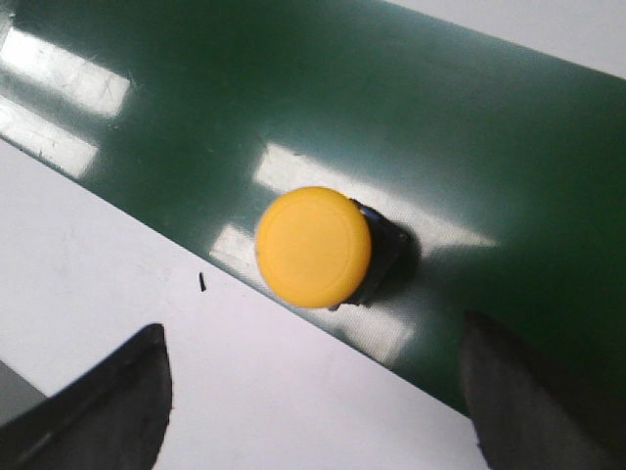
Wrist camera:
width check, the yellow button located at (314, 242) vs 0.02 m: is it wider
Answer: Yes.
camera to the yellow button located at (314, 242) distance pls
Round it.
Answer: Approx. 15 cm.
